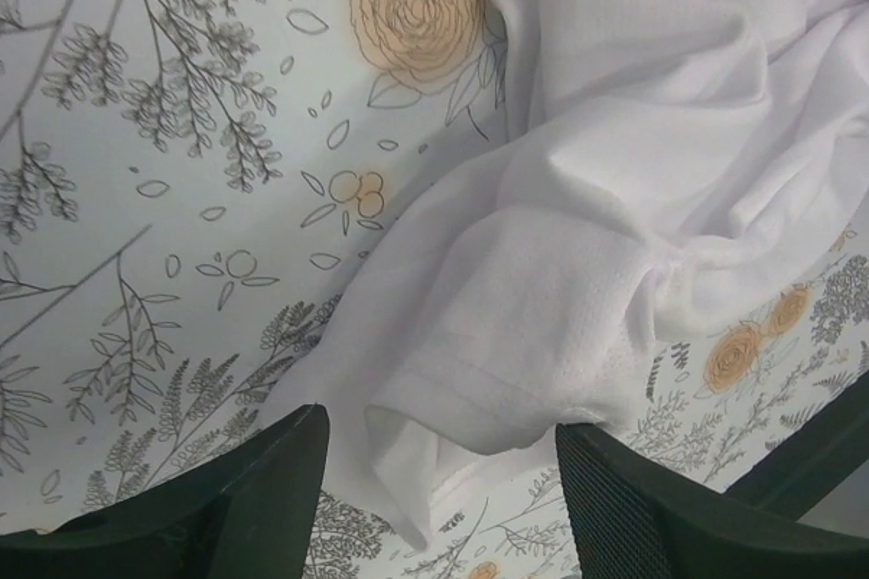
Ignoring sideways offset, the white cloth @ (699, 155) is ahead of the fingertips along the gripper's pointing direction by 45 millimetres.
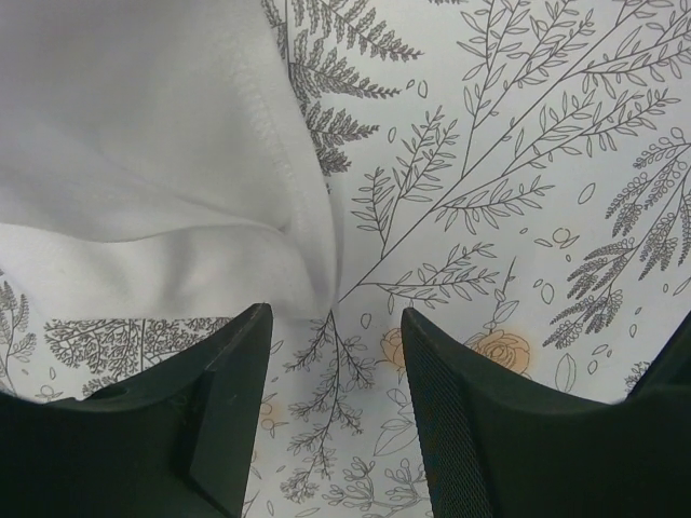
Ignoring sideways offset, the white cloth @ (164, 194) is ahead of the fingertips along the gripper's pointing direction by 31 millimetres.
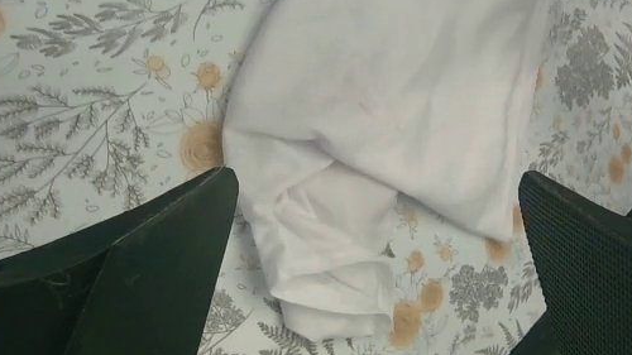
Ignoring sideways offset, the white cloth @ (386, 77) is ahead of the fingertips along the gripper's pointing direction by 243 millimetres.
